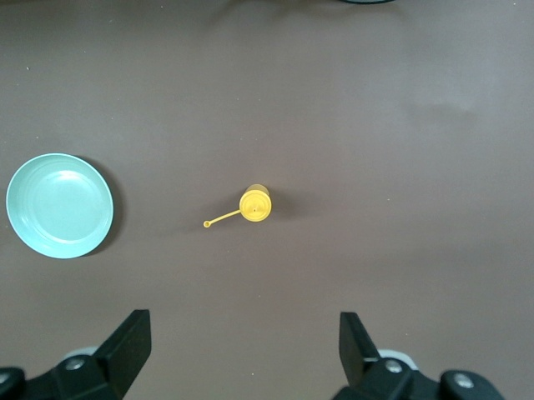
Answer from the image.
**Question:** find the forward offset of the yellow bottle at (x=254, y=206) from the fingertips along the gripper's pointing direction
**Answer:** approx. 12.3 in

